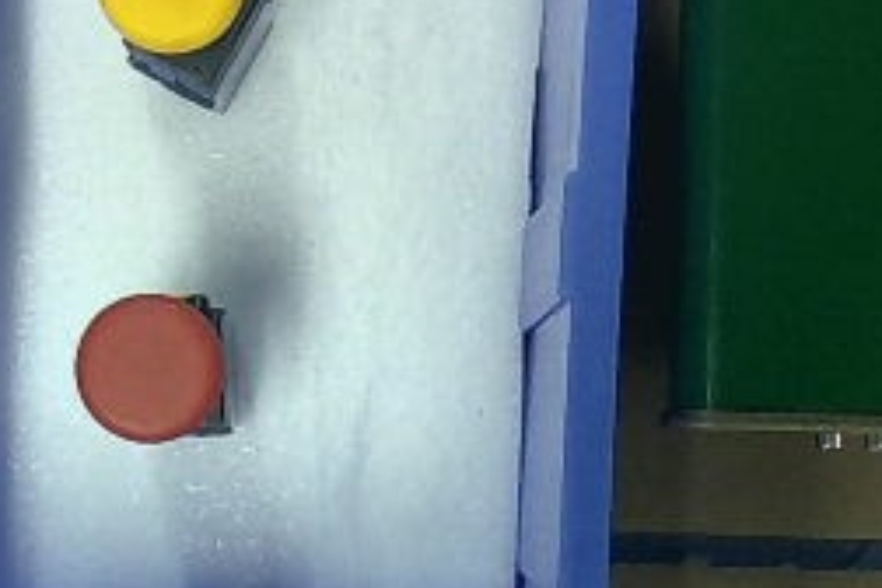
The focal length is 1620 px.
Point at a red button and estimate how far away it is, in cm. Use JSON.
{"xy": [148, 362], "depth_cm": 41.6}
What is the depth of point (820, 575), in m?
0.521
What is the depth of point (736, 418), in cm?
45.0
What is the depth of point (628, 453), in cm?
52.1
